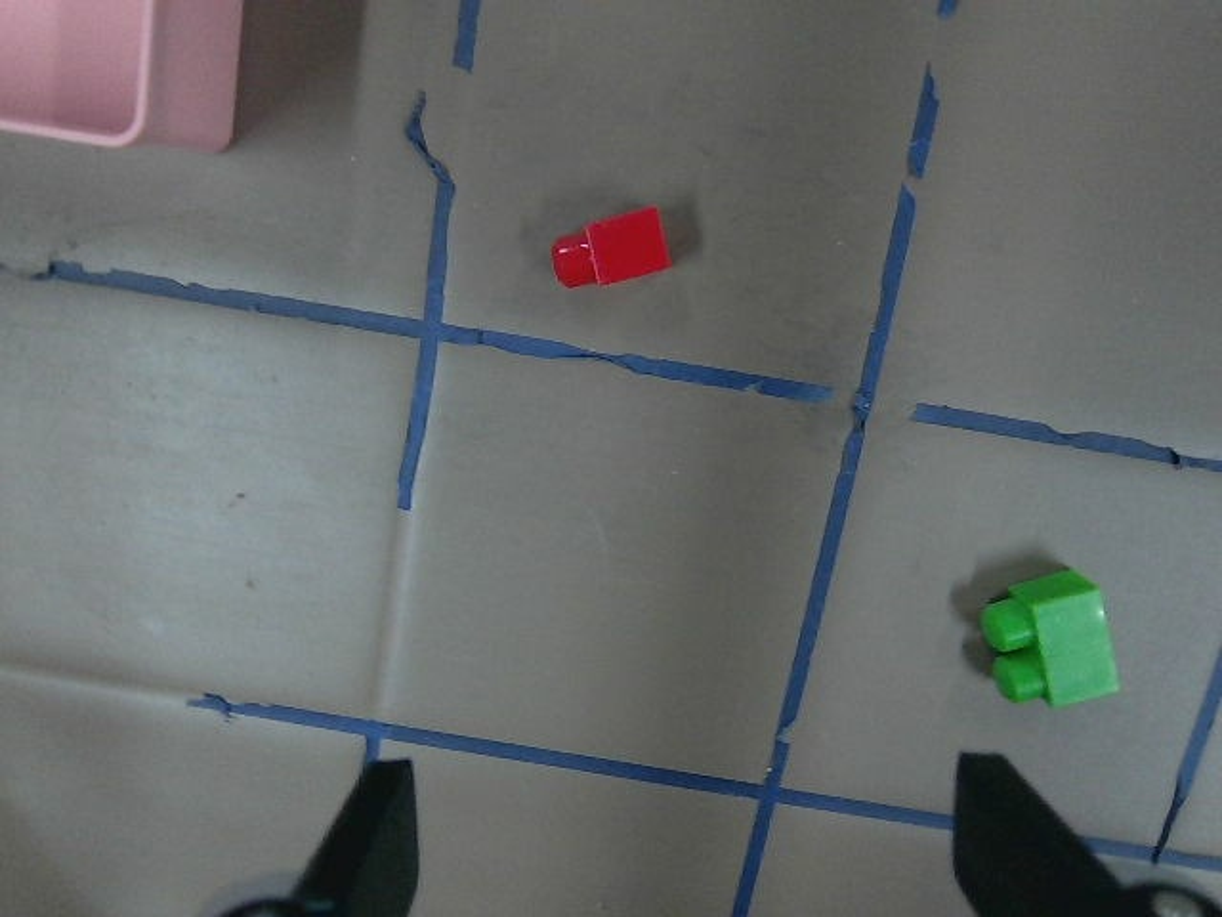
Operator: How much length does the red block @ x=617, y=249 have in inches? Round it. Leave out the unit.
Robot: 2
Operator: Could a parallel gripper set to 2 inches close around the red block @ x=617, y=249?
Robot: yes
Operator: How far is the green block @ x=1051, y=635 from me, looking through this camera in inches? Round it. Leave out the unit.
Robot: 19
